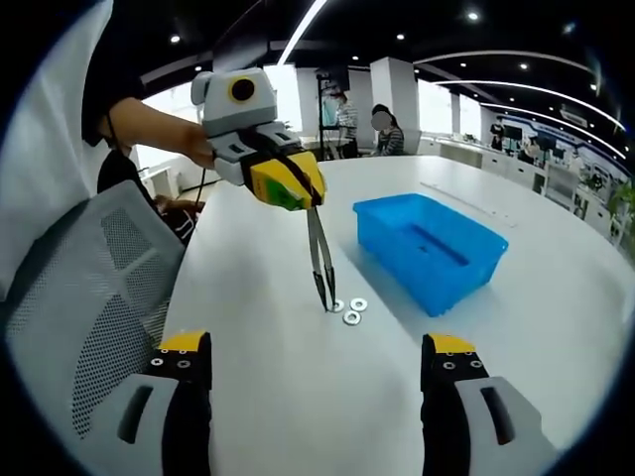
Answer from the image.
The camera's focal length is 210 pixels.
In camera coordinates, the point at (398, 172) has a depth of 638 millimetres.
In camera coordinates, the point at (174, 357) has a depth of 66 millimetres.
In camera coordinates, the point at (370, 111) has a depth of 4093 millimetres.
In camera coordinates, the point at (137, 246) has a depth of 222 millimetres.
